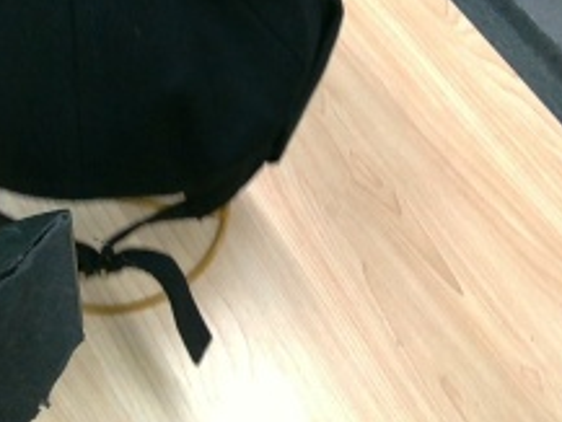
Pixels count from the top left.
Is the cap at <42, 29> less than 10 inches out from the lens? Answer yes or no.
Yes.
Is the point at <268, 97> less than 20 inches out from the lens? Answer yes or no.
Yes.
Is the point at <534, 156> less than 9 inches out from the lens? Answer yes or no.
No.
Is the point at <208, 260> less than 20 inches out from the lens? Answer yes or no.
Yes.
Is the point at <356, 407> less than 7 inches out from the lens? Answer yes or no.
No.
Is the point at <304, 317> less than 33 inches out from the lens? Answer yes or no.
Yes.
